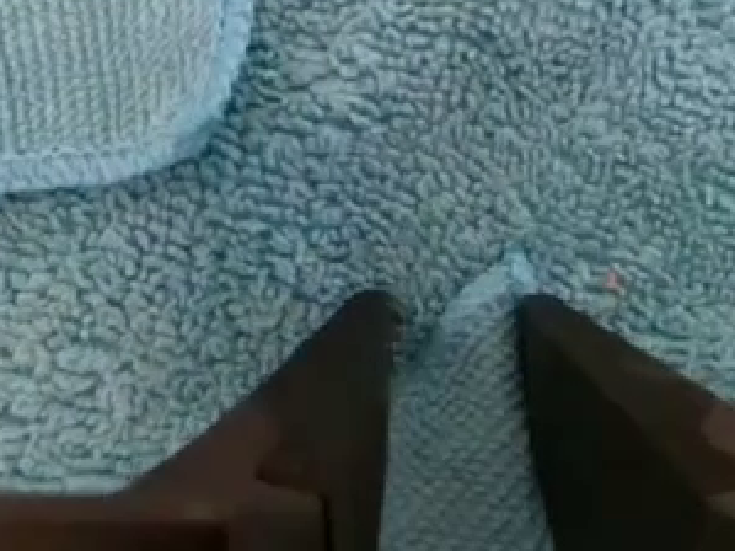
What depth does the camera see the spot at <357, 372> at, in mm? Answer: about 88 millimetres
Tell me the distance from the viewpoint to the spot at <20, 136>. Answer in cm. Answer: about 10.3 centimetres
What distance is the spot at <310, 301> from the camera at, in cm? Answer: about 10.8 centimetres
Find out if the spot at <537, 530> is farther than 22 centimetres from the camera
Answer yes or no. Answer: no
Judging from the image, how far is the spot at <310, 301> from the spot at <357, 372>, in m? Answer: about 0.022 metres
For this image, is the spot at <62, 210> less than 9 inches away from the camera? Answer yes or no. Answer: yes
